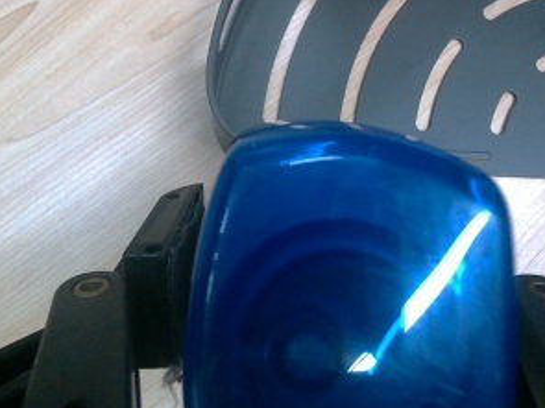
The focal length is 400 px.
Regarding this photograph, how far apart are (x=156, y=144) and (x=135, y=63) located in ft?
0.147

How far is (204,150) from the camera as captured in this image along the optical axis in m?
0.205

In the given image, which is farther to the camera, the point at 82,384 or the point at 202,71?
the point at 202,71

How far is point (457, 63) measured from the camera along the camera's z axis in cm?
22.1

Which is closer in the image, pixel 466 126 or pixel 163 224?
pixel 163 224

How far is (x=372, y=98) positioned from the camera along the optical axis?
0.705ft

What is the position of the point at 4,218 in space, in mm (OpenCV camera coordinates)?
(-133, 7, 193)

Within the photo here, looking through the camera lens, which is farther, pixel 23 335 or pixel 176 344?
pixel 23 335

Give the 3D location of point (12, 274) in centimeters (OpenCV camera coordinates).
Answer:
(-12.8, 3.4, 19.0)

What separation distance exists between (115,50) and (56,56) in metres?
0.031

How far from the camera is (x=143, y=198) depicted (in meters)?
0.200

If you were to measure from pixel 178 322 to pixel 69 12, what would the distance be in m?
0.198

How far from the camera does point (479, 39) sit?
0.224 metres

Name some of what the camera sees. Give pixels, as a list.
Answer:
- blue cap (350, 279)

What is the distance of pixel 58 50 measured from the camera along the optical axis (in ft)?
0.669

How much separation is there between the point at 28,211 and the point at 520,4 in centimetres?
28.6

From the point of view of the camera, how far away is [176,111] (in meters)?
0.206

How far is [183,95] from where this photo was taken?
0.207m
